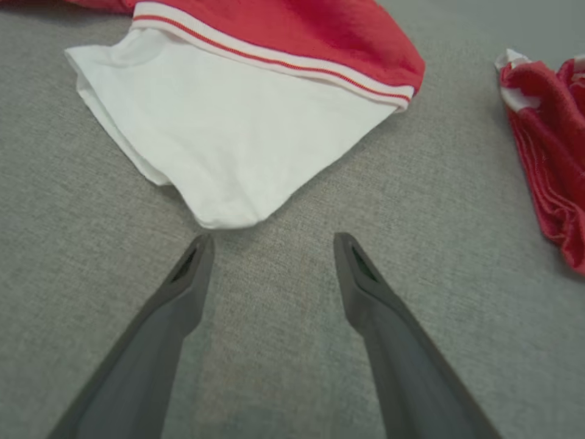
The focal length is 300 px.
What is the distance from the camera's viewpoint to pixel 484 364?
4.80 inches

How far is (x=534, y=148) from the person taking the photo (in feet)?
0.587

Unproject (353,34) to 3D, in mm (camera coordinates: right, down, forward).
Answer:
(35, -104, 172)

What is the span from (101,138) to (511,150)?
22.4 centimetres

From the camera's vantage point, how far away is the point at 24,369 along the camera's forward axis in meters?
0.091

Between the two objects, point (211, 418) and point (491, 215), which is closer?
point (211, 418)

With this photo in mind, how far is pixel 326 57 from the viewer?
17.3 centimetres

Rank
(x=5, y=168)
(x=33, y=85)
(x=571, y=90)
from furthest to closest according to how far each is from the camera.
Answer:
(x=571, y=90), (x=33, y=85), (x=5, y=168)

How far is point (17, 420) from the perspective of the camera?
85 millimetres

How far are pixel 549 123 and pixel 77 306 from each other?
239 millimetres

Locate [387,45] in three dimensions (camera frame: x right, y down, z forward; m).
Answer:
(0.051, -0.095, 0.168)

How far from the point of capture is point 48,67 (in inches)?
5.72

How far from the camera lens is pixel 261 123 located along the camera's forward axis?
146 millimetres

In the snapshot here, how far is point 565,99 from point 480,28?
0.171m

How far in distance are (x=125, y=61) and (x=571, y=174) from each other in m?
0.231

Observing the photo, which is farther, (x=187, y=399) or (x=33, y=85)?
(x=33, y=85)

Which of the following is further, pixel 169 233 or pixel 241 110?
pixel 241 110

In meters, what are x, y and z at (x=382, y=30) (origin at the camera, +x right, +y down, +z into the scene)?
(0.050, -0.103, 0.168)

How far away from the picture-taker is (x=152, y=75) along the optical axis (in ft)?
0.487

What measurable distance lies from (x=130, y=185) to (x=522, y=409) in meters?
0.179

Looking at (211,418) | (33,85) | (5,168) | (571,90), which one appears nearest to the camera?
(211,418)

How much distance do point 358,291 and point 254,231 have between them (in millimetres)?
57

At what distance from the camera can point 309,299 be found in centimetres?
11.9
